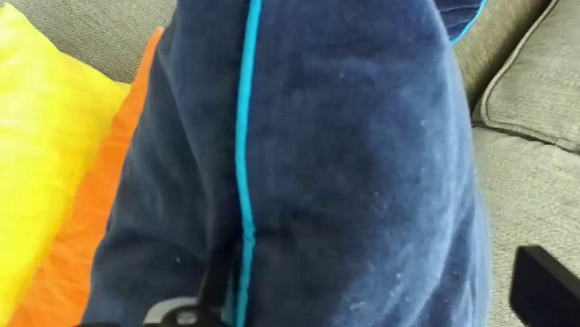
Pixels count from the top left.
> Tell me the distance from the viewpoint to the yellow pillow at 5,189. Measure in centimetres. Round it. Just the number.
45
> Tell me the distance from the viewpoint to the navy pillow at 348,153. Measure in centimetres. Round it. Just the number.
15
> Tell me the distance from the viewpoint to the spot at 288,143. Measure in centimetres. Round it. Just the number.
15
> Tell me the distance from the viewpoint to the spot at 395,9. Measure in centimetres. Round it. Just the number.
15
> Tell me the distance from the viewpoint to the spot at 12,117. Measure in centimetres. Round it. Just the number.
46
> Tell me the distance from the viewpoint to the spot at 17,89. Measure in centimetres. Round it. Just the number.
47
